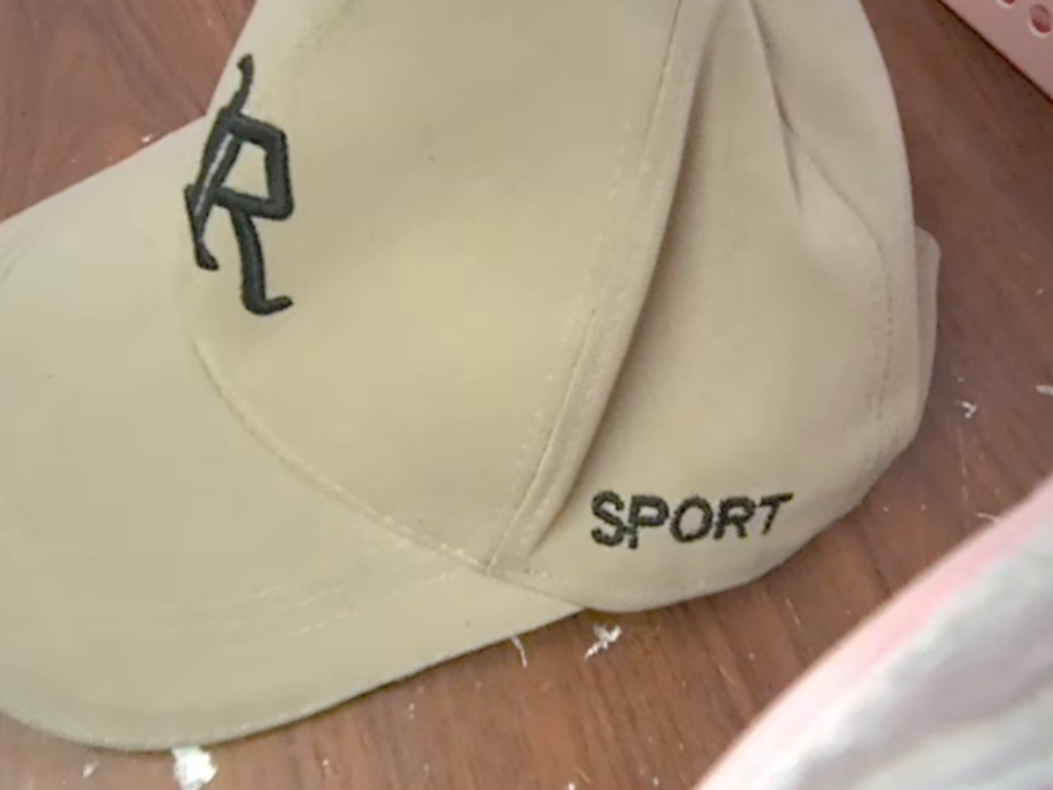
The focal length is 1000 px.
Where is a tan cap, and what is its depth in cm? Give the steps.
Position in the image: (399, 259)
Edges: (205, 112), (683, 602)
Apparent size = √((683 − 205)² + (602 − 112)²) = 685 px
Real size ≈ 15.0 cm
Depth = focal length × real size / apparent size = 1000 × 15.0 / 685 = 21.9 cm
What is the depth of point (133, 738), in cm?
22.4
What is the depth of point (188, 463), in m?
0.26
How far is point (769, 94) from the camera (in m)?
0.21
